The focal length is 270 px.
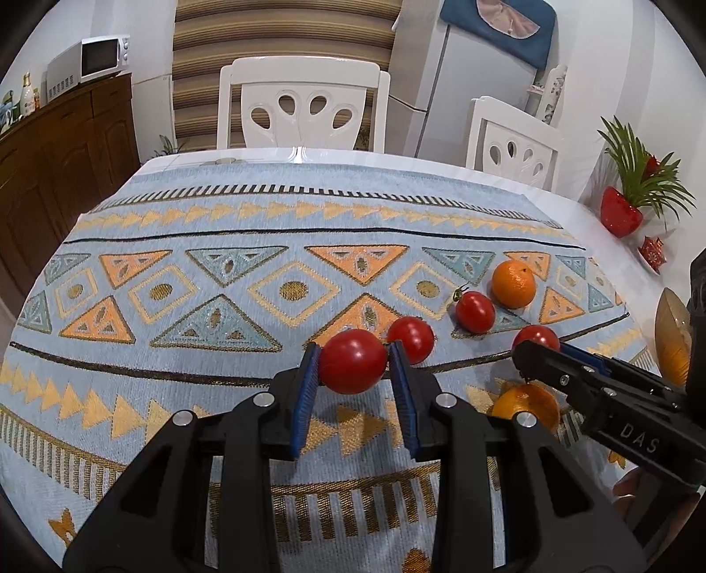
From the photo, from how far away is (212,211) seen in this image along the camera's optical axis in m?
0.226

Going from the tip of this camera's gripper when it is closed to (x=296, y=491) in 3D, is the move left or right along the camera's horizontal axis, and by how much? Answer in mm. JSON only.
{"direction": "left", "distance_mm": 27}

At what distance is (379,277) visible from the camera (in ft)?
0.665

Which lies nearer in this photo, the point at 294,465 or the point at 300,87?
the point at 294,465

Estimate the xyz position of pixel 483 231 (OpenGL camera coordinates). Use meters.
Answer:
(0.144, 0.056, -0.273)

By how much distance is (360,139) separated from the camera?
4.988 feet

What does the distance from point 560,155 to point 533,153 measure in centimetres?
12.7

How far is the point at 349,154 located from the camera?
0.414 metres

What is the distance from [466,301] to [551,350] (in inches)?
2.90

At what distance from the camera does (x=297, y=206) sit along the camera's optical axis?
0.243m

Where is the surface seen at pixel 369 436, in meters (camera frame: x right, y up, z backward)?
(0.008, -0.080, -0.125)

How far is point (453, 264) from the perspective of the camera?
0.229m

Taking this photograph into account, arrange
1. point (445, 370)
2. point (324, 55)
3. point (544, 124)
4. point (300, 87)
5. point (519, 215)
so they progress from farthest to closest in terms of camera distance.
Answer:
point (324, 55), point (544, 124), point (300, 87), point (519, 215), point (445, 370)

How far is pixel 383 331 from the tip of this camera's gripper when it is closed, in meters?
0.047

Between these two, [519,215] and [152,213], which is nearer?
[152,213]

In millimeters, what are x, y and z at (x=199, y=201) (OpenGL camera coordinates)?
(-154, 81, -234)

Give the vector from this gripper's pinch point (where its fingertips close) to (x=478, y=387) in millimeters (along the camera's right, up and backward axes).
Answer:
(81, -33, -22)

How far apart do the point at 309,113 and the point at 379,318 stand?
0.503 meters

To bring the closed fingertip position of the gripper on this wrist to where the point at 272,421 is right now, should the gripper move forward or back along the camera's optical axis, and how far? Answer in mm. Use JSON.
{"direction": "back", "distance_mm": 59}

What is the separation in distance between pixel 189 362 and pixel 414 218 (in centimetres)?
23.2

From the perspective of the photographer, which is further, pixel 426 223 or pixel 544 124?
pixel 544 124

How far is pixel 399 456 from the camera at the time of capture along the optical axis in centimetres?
11.9

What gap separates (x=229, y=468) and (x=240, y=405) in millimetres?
25

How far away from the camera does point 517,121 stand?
510mm

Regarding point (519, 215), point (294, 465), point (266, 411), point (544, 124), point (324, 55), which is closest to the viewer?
point (266, 411)

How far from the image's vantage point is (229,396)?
125 millimetres

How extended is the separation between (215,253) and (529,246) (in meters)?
0.328
